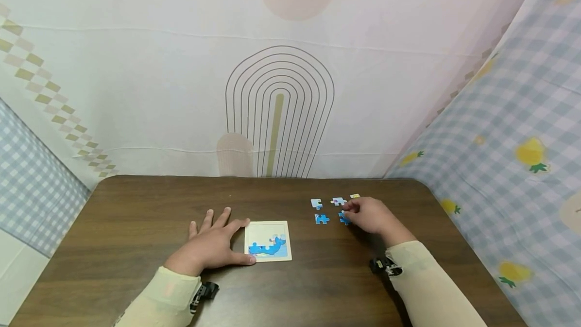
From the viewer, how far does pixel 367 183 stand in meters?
0.790

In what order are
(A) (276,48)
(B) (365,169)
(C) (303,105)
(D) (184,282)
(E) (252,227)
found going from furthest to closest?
(B) (365,169) > (E) (252,227) > (C) (303,105) > (A) (276,48) > (D) (184,282)

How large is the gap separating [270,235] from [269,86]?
390 millimetres

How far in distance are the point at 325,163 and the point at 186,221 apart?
0.416 m

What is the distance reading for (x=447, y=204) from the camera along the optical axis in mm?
744

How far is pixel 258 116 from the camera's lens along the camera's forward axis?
21.45 inches

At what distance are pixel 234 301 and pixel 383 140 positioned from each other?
56.0 cm

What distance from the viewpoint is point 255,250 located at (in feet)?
1.792

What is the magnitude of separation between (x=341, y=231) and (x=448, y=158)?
42.6 cm

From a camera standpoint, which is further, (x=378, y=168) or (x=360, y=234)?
(x=378, y=168)

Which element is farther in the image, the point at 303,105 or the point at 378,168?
the point at 378,168

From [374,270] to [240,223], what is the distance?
1.106ft

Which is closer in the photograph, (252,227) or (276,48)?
(276,48)

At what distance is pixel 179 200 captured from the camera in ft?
2.018

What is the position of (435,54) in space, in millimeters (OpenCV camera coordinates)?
(296, -247, 476)

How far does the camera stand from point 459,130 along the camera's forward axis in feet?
2.213

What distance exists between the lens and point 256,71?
1.509 feet

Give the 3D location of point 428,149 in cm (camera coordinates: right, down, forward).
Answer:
(42.9, -4.8, 73.2)

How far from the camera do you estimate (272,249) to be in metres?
0.555

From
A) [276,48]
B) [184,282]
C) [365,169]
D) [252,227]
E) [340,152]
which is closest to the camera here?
[184,282]

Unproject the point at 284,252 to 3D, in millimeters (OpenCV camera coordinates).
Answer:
(-14, 234, 553)

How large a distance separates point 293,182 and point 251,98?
0.332m

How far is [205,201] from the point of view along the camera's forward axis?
0.628 m
